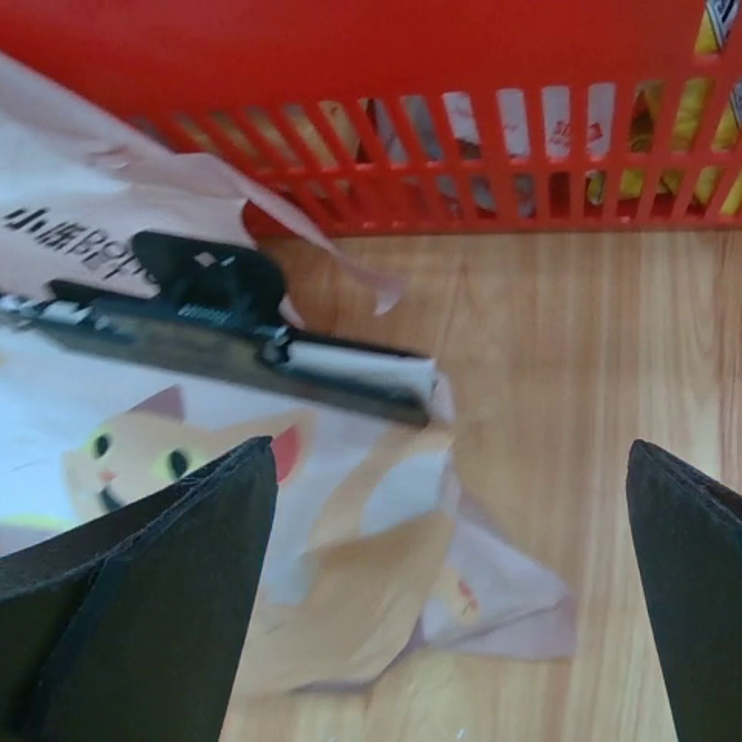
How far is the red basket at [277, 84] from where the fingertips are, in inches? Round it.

Approximately 6in.

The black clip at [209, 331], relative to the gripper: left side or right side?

That's left.

